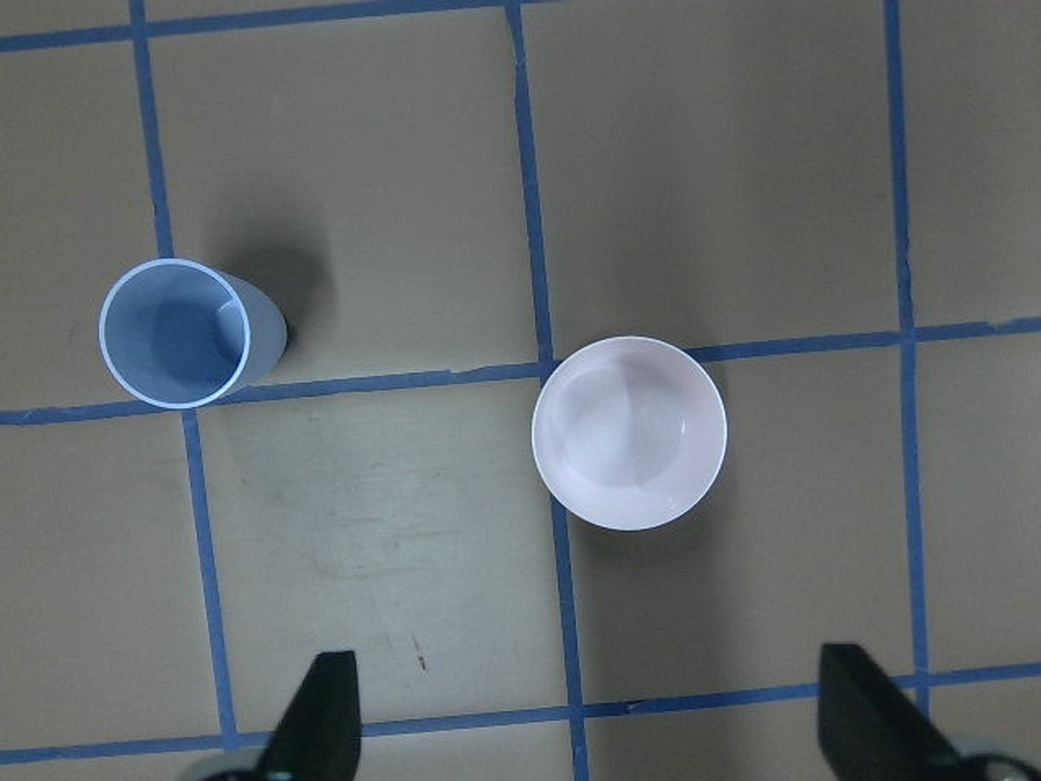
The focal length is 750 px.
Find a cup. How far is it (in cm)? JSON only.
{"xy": [189, 334], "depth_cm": 47.8}
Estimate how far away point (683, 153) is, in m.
0.490
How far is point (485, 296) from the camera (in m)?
0.498
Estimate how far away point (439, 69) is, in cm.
48.4
